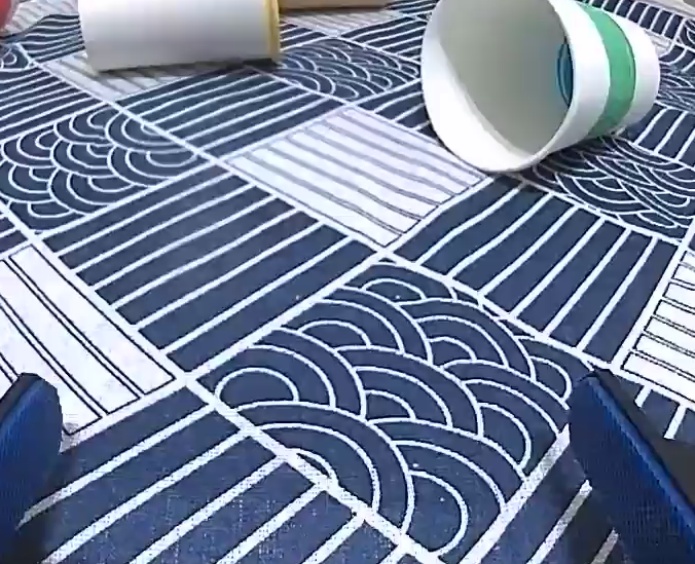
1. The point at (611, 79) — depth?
0.208 meters, roughly.
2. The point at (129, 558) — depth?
0.105 meters, roughly.
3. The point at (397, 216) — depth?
0.204 meters, roughly.
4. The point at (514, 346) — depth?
0.160 meters, roughly.
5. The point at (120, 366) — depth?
0.144 meters, roughly.
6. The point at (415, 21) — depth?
0.383 meters, roughly.
